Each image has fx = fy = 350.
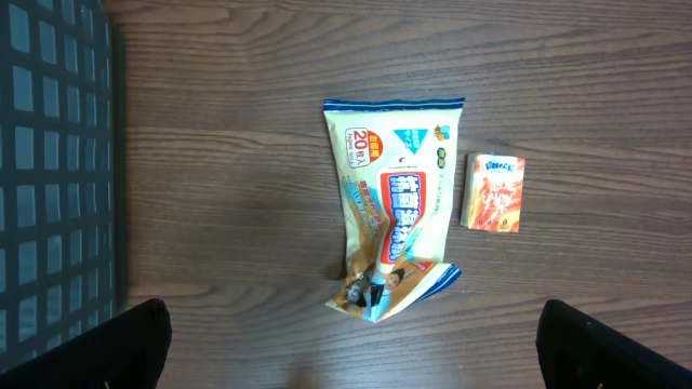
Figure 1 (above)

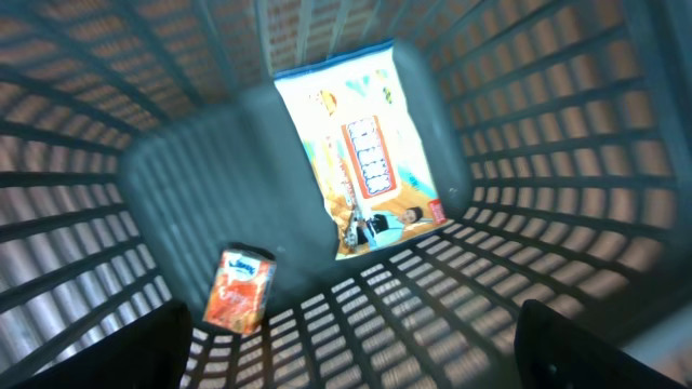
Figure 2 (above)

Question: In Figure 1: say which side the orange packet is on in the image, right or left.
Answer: right

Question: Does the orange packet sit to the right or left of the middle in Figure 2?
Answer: left

